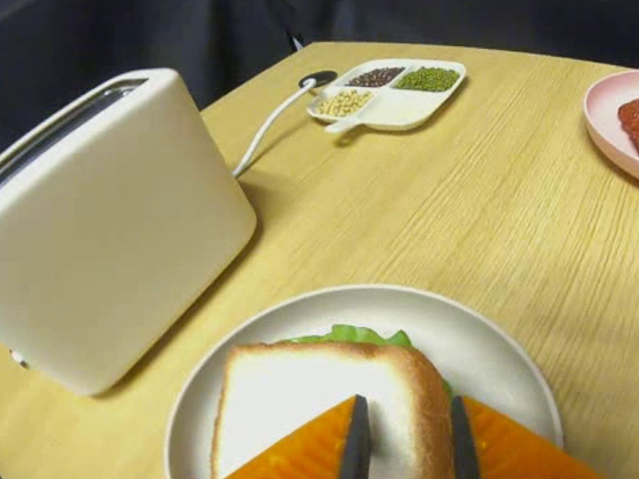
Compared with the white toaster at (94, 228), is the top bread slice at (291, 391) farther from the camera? no
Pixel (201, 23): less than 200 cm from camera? yes
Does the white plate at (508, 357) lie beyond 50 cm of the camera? no
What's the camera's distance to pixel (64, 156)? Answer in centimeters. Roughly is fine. Depth: 21 cm.
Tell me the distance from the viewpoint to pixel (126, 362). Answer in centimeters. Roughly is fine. It's 29 cm away.
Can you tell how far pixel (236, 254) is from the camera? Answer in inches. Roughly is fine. That's 13 in.
